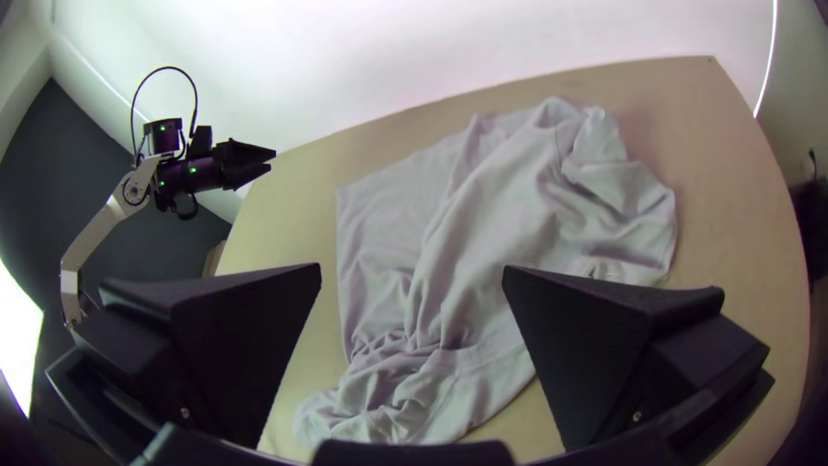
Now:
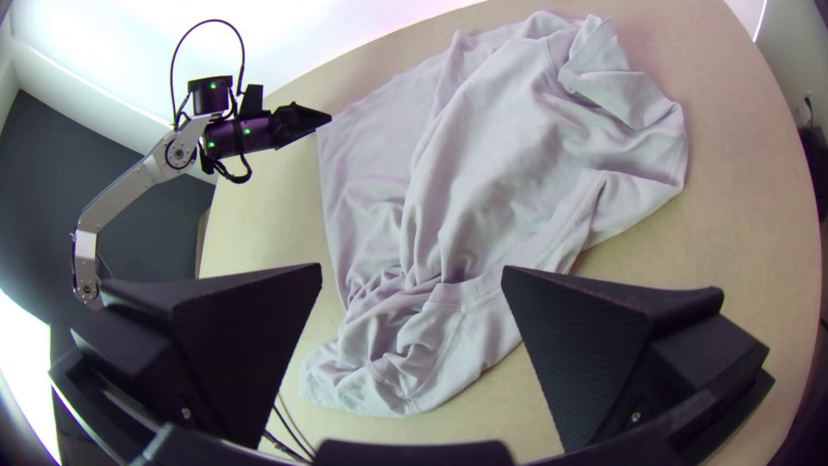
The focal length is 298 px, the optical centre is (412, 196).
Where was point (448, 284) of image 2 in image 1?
[445, 350]
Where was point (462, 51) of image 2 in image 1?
[478, 134]
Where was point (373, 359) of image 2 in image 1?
[369, 409]
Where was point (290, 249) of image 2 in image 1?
hidden
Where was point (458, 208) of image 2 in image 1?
[461, 285]
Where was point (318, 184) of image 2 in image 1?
[334, 245]
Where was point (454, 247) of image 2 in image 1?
[454, 318]
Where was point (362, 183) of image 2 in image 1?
[376, 250]
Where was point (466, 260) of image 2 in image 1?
[463, 330]
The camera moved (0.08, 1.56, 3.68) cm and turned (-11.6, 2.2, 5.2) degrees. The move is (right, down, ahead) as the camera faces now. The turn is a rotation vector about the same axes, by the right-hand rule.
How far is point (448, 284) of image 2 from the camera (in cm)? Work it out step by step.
Match in image 1: (445, 350)
Lens distortion: too large to triangulate
Depth by eye ≈ 27.3 cm
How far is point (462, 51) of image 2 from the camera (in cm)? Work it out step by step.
Match in image 1: (478, 134)
Lens distortion: too large to triangulate
Depth by eye ≈ 39.1 cm
